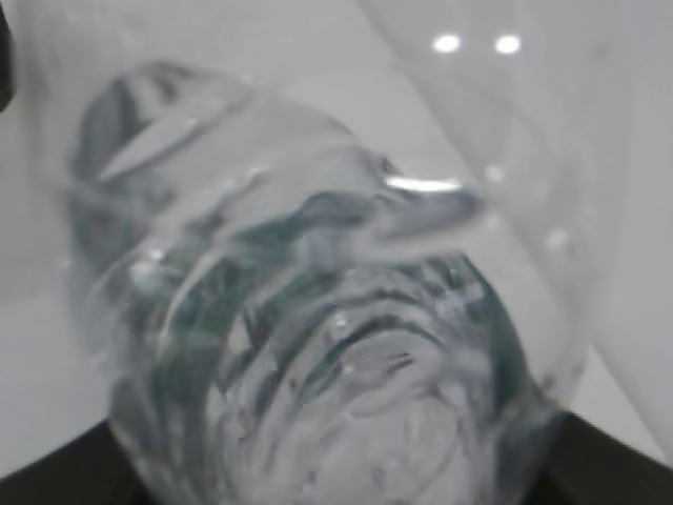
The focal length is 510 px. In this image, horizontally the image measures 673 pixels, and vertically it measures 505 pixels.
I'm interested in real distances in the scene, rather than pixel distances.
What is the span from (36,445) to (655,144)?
445 millimetres

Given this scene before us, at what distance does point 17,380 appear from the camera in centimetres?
20.1

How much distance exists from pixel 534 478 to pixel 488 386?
0.081ft

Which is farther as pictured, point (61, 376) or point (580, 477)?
point (61, 376)

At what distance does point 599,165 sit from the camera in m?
0.438

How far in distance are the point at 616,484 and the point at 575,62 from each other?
0.431 m

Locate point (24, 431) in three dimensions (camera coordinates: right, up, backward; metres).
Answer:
(-0.117, -0.074, -0.194)

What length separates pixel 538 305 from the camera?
41.8 cm

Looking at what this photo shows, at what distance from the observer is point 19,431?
0.193 meters

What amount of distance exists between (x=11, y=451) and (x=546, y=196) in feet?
1.407

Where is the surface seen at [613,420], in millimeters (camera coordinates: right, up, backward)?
(235, -160, -446)

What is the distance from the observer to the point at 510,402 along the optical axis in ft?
0.273

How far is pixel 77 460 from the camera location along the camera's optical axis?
2.70 inches

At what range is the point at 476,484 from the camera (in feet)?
0.306

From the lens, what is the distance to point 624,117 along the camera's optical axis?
415 mm

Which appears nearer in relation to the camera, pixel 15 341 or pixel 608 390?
pixel 15 341

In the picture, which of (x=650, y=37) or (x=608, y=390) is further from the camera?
(x=608, y=390)
